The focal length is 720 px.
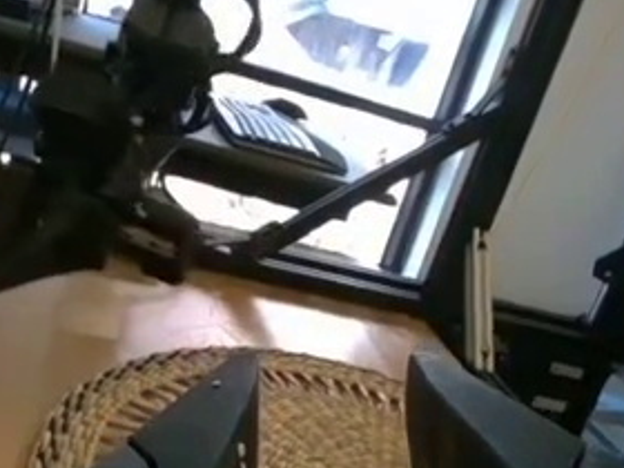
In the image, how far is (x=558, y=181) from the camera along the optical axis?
129.17 inches

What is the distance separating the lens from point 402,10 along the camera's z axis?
342.0cm

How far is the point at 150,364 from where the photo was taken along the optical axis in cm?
48.4

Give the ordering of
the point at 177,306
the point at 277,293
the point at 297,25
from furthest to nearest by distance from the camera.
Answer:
the point at 297,25
the point at 277,293
the point at 177,306

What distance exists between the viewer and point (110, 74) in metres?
0.475

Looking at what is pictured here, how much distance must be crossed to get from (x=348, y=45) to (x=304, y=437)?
313.2cm

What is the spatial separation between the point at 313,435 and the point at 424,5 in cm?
324.0

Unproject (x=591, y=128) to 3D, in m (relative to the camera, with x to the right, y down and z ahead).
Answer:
(1.206, -0.456, 3.209)

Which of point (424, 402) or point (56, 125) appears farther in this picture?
point (56, 125)

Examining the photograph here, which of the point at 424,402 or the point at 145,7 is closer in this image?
the point at 424,402

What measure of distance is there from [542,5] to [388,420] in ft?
1.460

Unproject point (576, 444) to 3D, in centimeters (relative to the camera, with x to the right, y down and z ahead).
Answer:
(2.6, 2.1, 7.3)

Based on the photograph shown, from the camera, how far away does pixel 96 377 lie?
448 mm

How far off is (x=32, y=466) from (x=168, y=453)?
324 mm

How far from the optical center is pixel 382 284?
797 mm

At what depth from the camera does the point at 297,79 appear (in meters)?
3.413

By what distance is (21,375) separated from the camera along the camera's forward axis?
43.7 centimetres

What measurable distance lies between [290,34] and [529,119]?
2736 millimetres

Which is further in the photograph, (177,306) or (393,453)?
(177,306)

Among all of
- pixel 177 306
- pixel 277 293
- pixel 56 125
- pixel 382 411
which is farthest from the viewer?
pixel 277 293

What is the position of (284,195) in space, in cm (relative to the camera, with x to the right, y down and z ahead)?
(-4.0, -5.3, 100.2)

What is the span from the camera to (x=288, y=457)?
0.434 m

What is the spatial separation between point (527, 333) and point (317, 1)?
2.783 m
